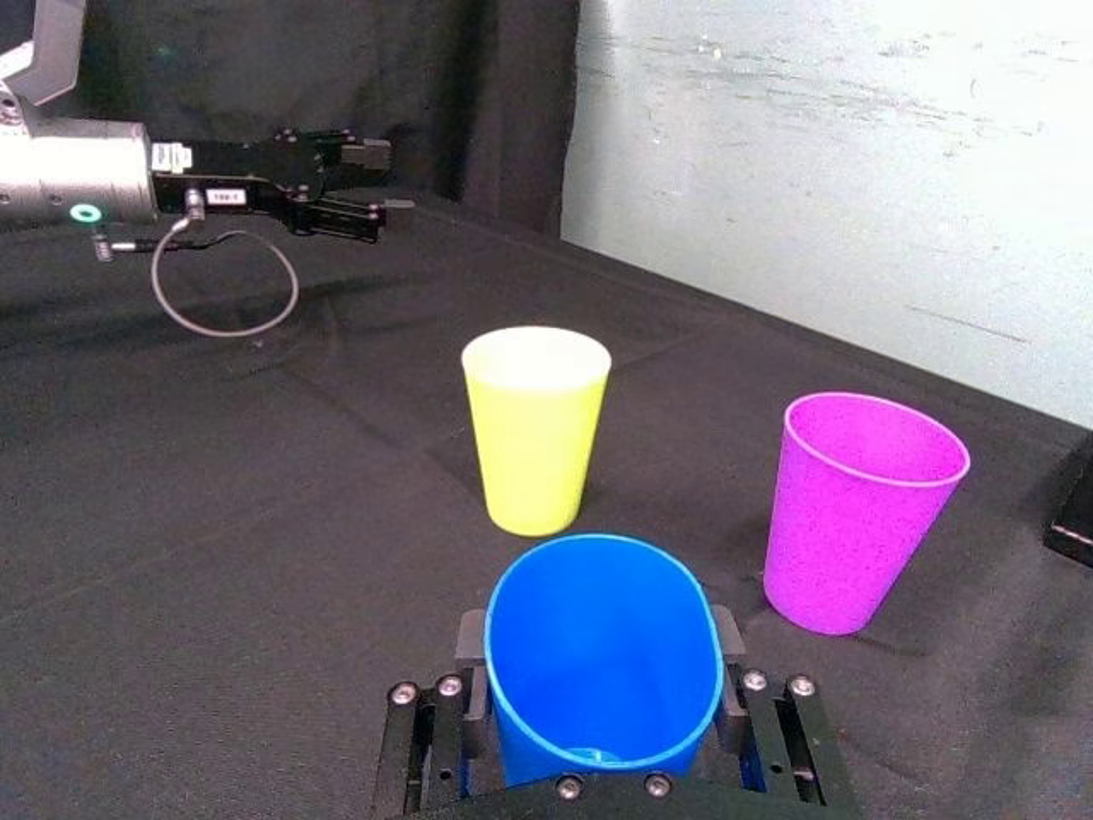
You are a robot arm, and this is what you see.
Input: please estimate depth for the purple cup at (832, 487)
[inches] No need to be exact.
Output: About 9 inches.
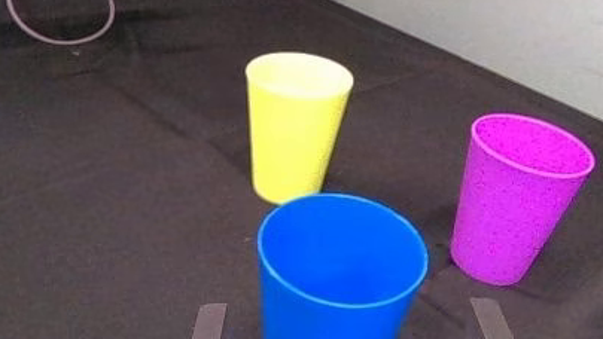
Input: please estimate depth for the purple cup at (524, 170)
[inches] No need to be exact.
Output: About 11 inches.
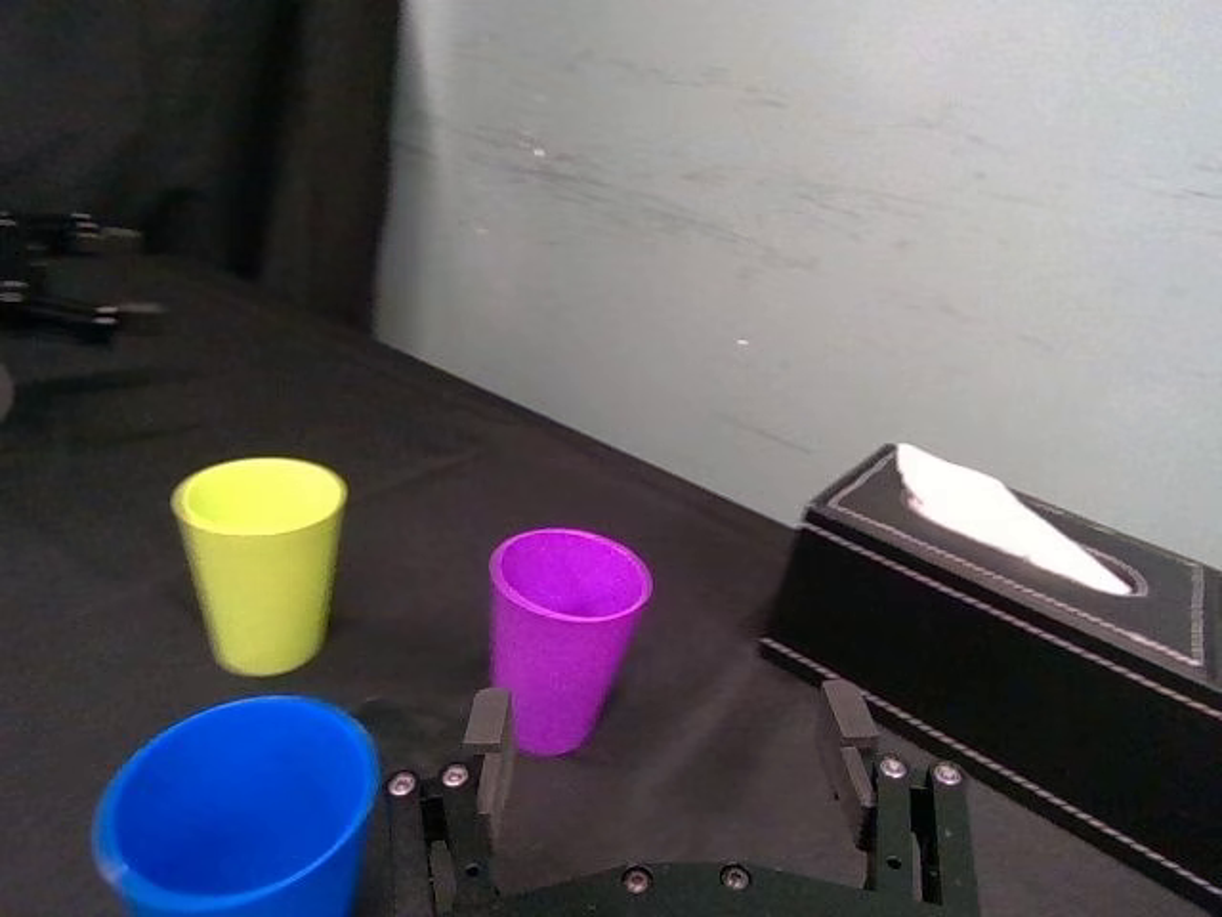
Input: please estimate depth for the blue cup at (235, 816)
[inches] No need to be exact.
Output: About 9 inches.
